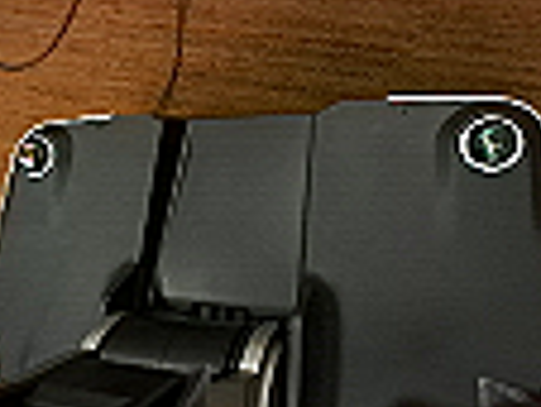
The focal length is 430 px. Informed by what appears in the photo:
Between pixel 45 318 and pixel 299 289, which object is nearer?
pixel 299 289

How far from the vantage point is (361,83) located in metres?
0.722

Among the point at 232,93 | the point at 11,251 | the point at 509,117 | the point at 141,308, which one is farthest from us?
the point at 232,93

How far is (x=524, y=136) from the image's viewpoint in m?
0.391

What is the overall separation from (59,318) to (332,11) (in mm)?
622

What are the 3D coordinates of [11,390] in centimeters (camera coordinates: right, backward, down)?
(-18.1, -31.1, 13.2)

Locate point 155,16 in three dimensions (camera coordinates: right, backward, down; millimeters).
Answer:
(-219, -832, -358)

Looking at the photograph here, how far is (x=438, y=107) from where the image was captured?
1.402 feet

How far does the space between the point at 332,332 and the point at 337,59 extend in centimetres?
49.0

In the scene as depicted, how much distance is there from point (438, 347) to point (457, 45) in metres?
0.496

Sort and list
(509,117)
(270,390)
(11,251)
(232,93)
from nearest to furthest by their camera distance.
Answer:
(270,390) → (509,117) → (11,251) → (232,93)

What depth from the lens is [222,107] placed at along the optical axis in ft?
2.621

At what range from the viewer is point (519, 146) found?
0.389 metres

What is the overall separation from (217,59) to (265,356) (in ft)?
1.942

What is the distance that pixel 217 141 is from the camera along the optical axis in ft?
1.831

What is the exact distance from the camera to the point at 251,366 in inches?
13.41

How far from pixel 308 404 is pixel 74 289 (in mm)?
302

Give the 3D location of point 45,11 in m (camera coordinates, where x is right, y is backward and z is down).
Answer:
(-0.462, -0.904, -0.396)

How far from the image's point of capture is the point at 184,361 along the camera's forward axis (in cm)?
35.6

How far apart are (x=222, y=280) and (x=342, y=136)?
0.208 m

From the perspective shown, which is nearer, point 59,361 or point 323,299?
point 59,361

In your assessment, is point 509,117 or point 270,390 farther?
point 509,117

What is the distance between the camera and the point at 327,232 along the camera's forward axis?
0.433 metres
